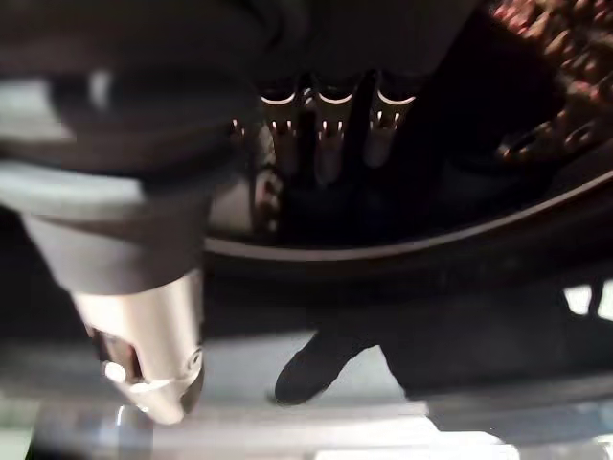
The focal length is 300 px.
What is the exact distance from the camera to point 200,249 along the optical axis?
69mm

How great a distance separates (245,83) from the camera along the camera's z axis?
0.055 m

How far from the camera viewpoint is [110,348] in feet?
0.233

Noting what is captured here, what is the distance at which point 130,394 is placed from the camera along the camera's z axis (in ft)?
0.264

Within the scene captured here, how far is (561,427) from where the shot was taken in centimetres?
11.6

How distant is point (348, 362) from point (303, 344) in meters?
0.023

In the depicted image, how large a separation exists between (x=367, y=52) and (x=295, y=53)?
0.018 m

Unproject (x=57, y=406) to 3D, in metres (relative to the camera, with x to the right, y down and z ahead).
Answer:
(-0.107, 0.074, 0.138)

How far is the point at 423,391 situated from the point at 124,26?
0.507 feet

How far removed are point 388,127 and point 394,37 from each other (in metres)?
0.053

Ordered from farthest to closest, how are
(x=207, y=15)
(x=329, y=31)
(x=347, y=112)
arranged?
(x=347, y=112) → (x=329, y=31) → (x=207, y=15)

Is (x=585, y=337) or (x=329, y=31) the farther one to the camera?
(x=585, y=337)

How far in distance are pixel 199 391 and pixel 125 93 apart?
0.086 m

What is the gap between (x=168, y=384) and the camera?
0.268 feet

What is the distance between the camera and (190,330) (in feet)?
0.255

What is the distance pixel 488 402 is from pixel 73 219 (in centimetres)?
15.8

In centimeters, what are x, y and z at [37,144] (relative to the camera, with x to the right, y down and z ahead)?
(-3.6, -1.4, 4.2)

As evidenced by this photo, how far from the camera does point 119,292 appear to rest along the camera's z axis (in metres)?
0.062

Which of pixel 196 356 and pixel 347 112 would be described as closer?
pixel 196 356

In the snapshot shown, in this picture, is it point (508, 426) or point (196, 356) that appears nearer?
point (196, 356)

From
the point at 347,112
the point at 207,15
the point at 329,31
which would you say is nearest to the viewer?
the point at 207,15

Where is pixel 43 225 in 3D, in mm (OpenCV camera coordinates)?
(-42, -3, 52)

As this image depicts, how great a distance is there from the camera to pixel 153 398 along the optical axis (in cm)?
8.3
